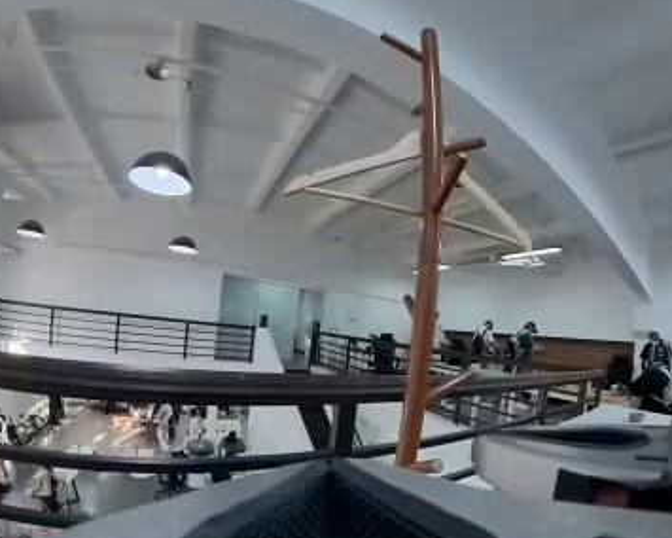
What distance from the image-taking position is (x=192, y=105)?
134.37 inches

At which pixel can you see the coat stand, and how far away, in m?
(424, 256), 0.436 m

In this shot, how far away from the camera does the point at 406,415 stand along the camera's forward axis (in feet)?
1.266

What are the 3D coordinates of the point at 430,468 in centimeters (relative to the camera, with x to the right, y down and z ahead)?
(13.6, 27.1, 32.5)

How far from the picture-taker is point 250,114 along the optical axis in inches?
154.31

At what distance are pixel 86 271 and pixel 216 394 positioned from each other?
6978 mm

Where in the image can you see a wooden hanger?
(370, 165)

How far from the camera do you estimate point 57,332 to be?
4.744 meters

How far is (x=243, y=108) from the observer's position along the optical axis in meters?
3.767

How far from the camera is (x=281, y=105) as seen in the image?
12.241 ft

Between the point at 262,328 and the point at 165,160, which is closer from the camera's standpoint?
the point at 165,160

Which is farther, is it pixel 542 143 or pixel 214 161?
pixel 214 161

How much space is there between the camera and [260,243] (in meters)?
6.937

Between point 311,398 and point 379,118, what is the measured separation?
4.218m

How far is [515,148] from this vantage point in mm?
1527

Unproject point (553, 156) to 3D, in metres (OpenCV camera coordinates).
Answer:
(1.399, -0.785, 1.619)

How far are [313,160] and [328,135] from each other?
75.4 cm

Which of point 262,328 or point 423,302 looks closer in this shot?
point 423,302

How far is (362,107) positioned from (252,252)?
4.251 meters
